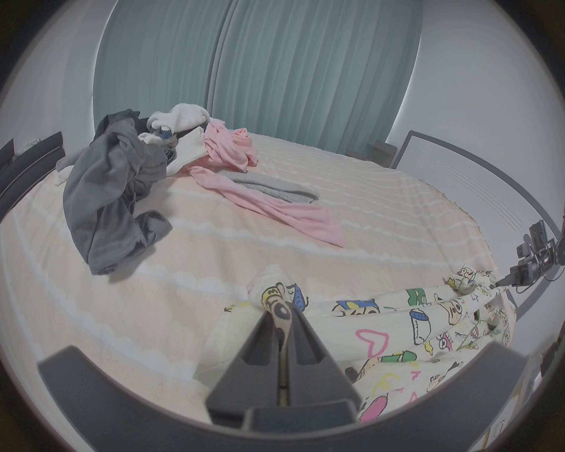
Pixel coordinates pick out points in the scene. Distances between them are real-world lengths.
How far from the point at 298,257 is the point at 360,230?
15.7 cm

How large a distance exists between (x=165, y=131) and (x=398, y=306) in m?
0.486

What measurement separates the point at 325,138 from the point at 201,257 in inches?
59.42

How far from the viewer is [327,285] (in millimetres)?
160

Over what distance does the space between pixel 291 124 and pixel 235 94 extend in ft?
1.781

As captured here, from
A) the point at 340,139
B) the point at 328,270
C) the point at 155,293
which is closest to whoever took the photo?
the point at 155,293

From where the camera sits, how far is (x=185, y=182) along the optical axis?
26.3 cm

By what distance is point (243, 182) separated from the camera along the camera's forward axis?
11.83 inches

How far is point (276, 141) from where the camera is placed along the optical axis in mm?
876

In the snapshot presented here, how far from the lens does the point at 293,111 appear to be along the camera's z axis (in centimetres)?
110.9

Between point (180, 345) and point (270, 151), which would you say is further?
point (270, 151)

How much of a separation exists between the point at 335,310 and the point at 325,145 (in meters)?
1.526

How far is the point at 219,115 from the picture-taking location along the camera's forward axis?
1.081 metres

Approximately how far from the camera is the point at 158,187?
23.1 cm

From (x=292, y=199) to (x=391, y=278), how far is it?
8.59 inches

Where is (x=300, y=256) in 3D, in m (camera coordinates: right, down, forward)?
(0.023, 0.037, 0.186)

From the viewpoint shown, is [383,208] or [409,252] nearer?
[409,252]

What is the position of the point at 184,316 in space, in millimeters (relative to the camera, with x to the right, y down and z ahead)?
(-81, 75, 102)

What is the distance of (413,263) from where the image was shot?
228 millimetres

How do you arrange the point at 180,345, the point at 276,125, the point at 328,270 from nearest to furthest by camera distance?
the point at 180,345
the point at 328,270
the point at 276,125

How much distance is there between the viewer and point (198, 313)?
0.354 feet

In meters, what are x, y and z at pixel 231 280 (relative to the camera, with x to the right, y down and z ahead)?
(-0.050, 0.054, 0.140)

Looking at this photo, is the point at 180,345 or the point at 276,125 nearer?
the point at 180,345
